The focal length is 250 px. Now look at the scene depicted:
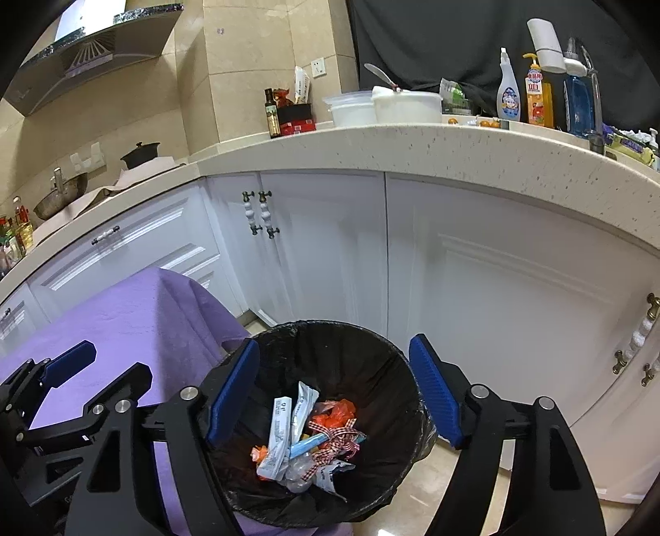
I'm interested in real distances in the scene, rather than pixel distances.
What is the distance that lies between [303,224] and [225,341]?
1.244 ft

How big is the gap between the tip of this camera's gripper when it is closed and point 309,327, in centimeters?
23.0

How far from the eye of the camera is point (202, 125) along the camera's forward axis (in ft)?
2.875

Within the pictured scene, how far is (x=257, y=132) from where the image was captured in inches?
36.40

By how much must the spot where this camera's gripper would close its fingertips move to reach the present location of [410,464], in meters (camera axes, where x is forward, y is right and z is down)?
(0.044, 0.067, 0.131)

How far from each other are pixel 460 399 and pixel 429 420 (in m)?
0.181

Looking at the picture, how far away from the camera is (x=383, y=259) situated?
40.8 cm

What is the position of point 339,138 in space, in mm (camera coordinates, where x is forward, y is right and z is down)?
(307, 7, -189)

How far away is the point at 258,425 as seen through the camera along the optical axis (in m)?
0.316

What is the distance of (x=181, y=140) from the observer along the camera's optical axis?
1.073m

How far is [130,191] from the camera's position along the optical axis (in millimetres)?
589

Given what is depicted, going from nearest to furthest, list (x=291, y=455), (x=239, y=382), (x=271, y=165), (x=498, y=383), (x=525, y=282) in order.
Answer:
(x=239, y=382) → (x=525, y=282) → (x=291, y=455) → (x=498, y=383) → (x=271, y=165)

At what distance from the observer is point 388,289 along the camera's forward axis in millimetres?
434

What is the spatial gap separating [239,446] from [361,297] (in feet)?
1.145

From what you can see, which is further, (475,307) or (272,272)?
(272,272)

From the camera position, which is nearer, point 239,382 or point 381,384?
point 239,382

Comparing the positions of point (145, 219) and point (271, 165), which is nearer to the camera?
point (271, 165)

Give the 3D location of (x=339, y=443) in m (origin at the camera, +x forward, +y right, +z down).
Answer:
(0.288, 0.007, 0.221)

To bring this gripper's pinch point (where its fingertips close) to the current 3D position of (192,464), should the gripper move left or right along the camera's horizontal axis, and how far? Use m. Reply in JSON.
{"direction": "left", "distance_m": 0.037}

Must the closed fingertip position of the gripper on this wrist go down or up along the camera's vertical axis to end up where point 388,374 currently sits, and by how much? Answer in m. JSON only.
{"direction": "down", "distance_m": 0.086}

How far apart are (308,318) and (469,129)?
621 mm

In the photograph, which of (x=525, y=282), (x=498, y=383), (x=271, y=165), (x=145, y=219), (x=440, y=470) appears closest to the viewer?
(x=525, y=282)

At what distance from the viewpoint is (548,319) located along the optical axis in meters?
0.231

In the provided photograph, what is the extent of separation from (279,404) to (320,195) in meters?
0.355

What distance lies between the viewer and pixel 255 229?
62.4 cm

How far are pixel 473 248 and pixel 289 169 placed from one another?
35.8cm

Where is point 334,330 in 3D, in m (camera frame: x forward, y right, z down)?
(0.347, 0.001, 0.073)
